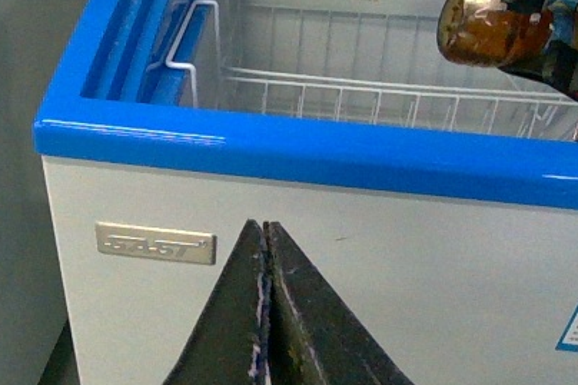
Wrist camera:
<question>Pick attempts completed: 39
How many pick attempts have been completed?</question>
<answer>39 pick attempts</answer>
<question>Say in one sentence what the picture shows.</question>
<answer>The picture shows a close view of an open white unit with a blue rim and wire racking inside, with dark gripper parts in front of it.</answer>
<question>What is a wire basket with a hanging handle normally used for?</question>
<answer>It is used to hold items together while keeping them easy to see and lift out.</answer>
<question>The point at (488,27) left of the gripper?</question>
<answer>No</answer>
<question>How far is the point at (488,27) beyond where the jaws currently end, along the gripper axis? Round it.</question>
<answer>24 cm</answer>
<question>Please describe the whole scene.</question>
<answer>A white box-like unit with a glossy blue rim fills most of the view, with white wire racking visible inside its open top. A small metallic plate is fixed to its front, and a shiny amber-brown object is partly visible at the top right. Dark, pointed gripper parts reach up from the bottom of the photo.</answer>
